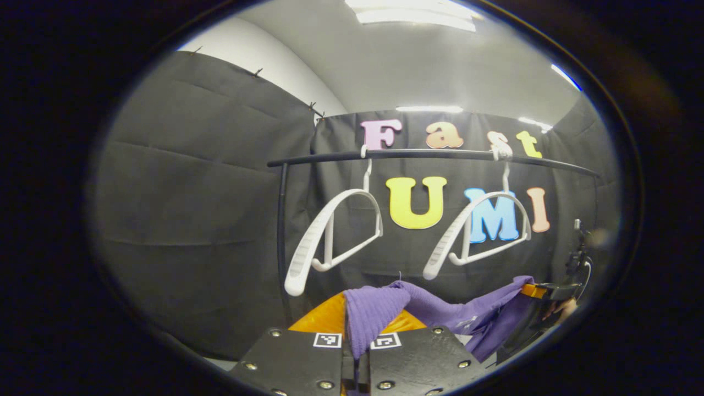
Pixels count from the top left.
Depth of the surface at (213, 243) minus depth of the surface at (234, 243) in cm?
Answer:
-9.8
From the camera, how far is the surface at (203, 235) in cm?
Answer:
53.8
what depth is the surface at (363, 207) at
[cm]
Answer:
94.9
